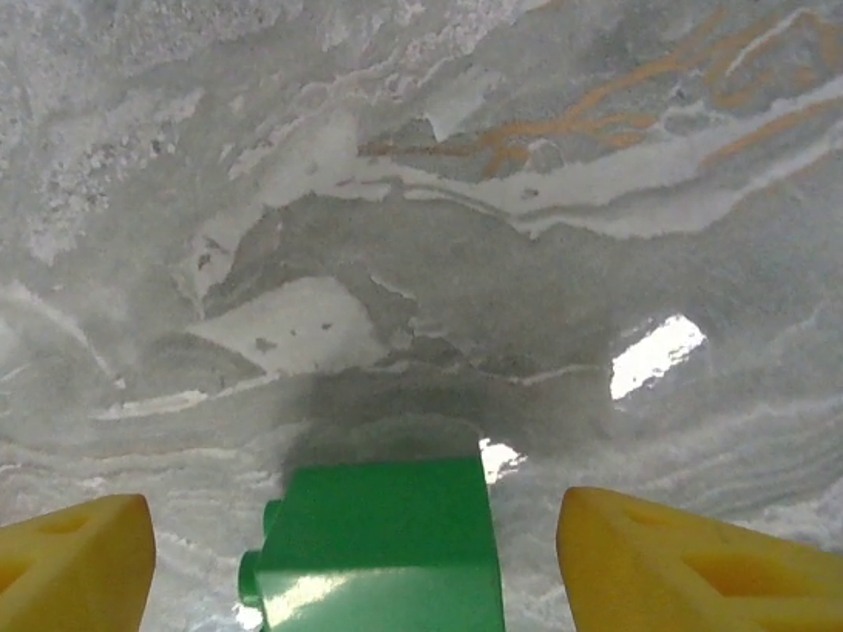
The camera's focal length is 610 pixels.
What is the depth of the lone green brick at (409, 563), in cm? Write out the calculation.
Physical size ≈ 3.8 cm
Edges: (252, 572), (497, 559)
Size in pixels = √((497 − 252)² + (572 − 559)²) = 245 px
Distance from the camera = focal length × physical size / size in pixels = 610 × 3.8 / 245 = 9.5 cm
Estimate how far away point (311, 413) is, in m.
0.12
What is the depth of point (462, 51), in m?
0.10
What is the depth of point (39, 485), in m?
0.13
